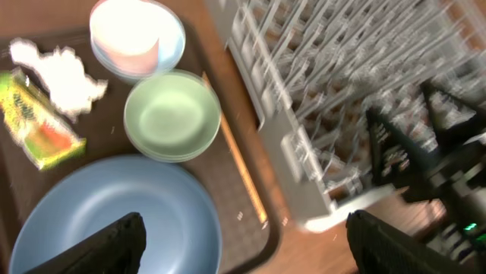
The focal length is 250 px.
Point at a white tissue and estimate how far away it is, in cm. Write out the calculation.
Pixel: (74, 90)
Edge pixels: (43, 84), (73, 52)
Span in pixels = √((73 - 43)² + (84 - 52)²) = 44 px
Real span ≈ 5.6 cm
Distance from the camera = focal length · real span / span in pixels = 250 · 5.6 / 44 = 31.8 cm
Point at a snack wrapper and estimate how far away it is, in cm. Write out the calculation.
Pixel: (41, 133)
Edge pixels: (12, 138), (49, 105)
Span in pixels = √((49 - 12)² + (138 - 105)²) = 50 px
Real span ≈ 5.8 cm
Distance from the camera = focal length · real span / span in pixels = 250 · 5.8 / 50 = 29.0 cm
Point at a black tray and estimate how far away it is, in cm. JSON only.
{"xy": [248, 224], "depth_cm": 34.9}
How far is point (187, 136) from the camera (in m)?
0.361
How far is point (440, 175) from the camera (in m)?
0.204
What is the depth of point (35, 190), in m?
0.294
